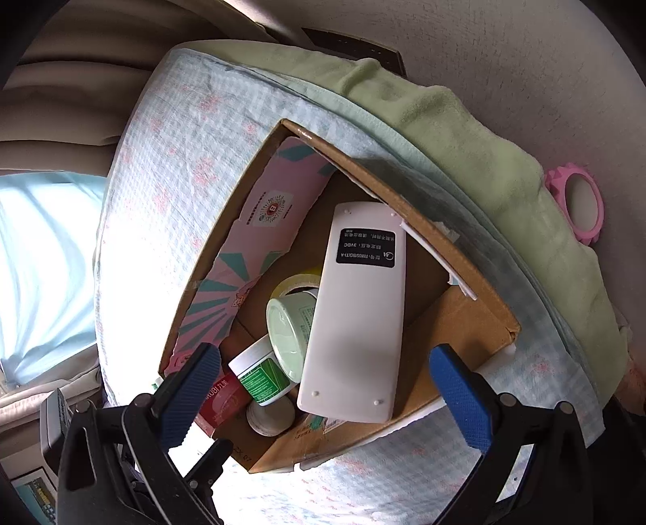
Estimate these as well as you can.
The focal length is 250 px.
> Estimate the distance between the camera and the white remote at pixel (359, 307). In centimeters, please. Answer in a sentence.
The photo places the white remote at pixel (359, 307) at a depth of 15.1 centimetres.
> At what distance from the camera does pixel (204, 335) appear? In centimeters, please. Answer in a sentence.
The estimated depth of pixel (204, 335) from the camera is 25.7 centimetres.
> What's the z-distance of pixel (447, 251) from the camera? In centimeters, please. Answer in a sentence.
Looking through the camera, pixel (447, 251) is about 10.1 centimetres away.
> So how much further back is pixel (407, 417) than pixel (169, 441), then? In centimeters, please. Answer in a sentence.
Pixel (407, 417) is more remote from the camera than pixel (169, 441) by 6.1 centimetres.
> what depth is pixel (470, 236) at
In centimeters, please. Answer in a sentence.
From where the picture was taken, pixel (470, 236) is about 16.8 centimetres away.
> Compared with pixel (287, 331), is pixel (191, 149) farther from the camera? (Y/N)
Y
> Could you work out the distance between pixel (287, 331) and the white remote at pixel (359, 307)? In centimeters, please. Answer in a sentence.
Measured in 3D, the distance from pixel (287, 331) to the white remote at pixel (359, 307) is 5.9 centimetres.
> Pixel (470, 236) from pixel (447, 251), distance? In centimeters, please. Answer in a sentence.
Pixel (447, 251) lies at a distance from pixel (470, 236) of about 9.1 centimetres.
